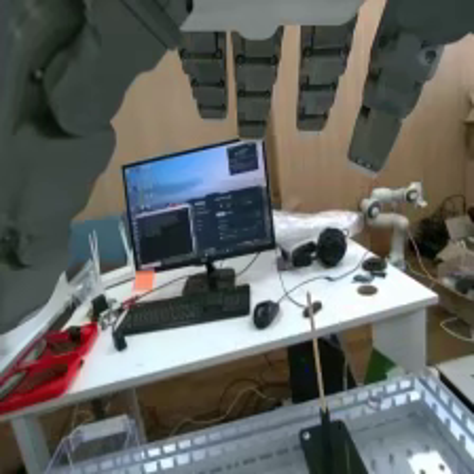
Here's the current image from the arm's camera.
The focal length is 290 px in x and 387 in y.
(1) Pick the nearer of the keyboard at 189,310 and the mouse at 265,314.
Solution: The mouse
(2) how long the monitor at 199,206 in real life
No need to be exact. Write numbers in words.
Solution: Five hundred forty millimetres
(3) Distance of the monitor at 199,206 from the lens? No need to be exact. Write numbers in words.
Solution: One thousand eighty-three millimetres
